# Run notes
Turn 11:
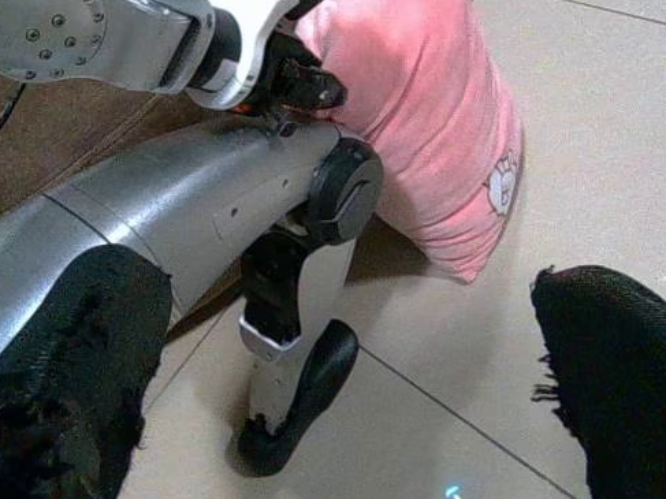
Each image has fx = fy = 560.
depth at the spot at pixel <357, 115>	42.1 centimetres
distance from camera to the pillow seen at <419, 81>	44.4 centimetres
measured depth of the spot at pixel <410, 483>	58.7 centimetres
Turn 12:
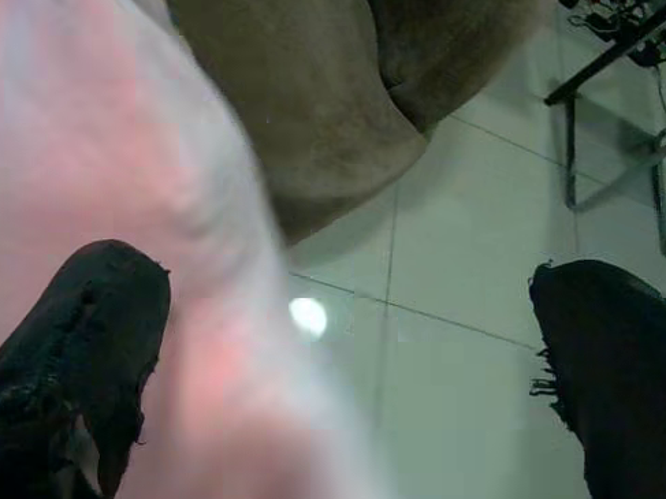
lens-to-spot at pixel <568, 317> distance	9.2 centimetres
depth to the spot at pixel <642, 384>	7.4 centimetres
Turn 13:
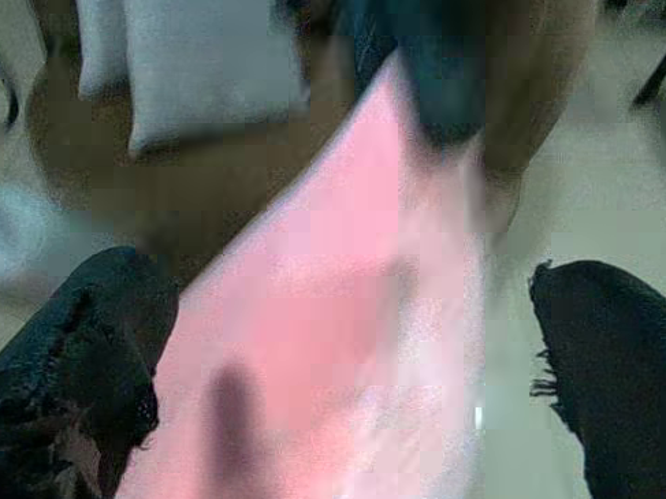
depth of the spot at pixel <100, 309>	7.5 centimetres
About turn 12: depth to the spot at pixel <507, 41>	69.7 centimetres
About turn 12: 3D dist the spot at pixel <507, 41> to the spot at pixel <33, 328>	73.3 centimetres
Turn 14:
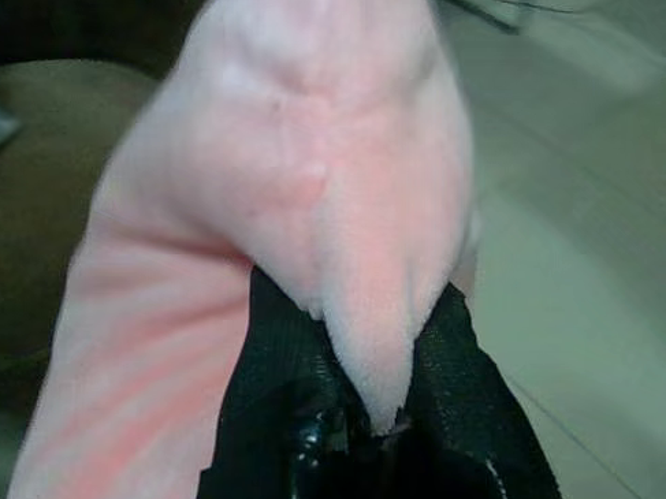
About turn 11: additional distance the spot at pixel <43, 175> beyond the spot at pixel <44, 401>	31.8 centimetres
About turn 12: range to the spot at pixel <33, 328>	6.6 centimetres
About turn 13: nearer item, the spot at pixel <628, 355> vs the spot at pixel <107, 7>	The spot at pixel <628, 355>
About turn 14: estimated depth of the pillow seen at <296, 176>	8.4 centimetres
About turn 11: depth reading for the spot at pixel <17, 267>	23.0 centimetres
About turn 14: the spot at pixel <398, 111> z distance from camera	9.3 centimetres
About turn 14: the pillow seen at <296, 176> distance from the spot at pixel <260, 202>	0.7 centimetres
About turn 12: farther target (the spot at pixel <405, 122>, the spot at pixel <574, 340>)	The spot at pixel <405, 122>
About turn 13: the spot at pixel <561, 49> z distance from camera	69.4 centimetres
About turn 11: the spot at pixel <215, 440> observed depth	65.3 centimetres
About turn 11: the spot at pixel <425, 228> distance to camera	58.0 centimetres
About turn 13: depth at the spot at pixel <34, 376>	6.2 centimetres
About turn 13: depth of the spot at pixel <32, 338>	6.6 centimetres
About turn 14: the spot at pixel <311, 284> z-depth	7.0 centimetres
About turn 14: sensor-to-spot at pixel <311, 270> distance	7.1 centimetres
